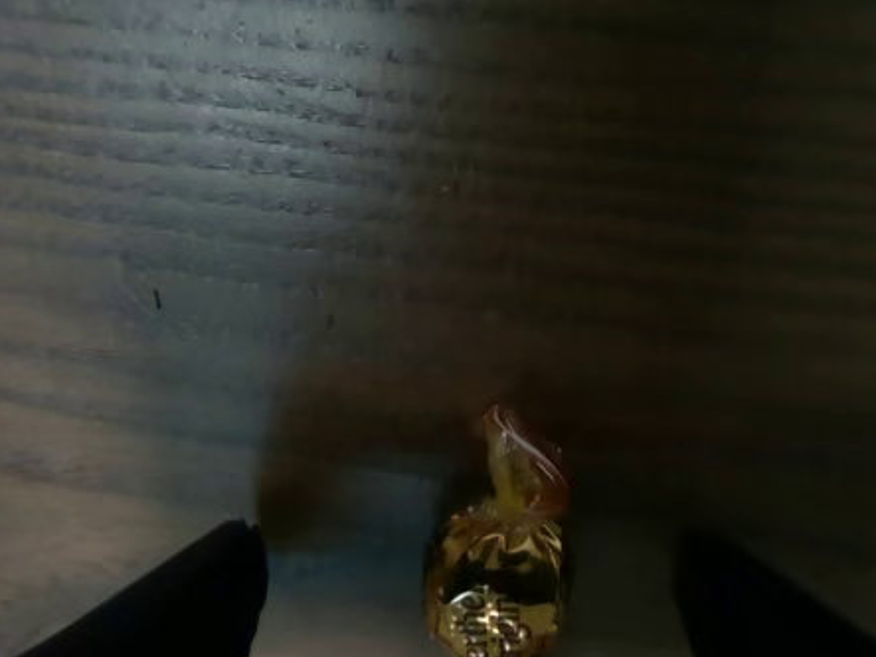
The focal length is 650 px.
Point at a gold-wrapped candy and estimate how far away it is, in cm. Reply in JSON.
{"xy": [497, 553], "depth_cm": 8.7}
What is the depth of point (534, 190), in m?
0.082
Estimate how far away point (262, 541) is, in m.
0.097
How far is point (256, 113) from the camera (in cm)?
8.0
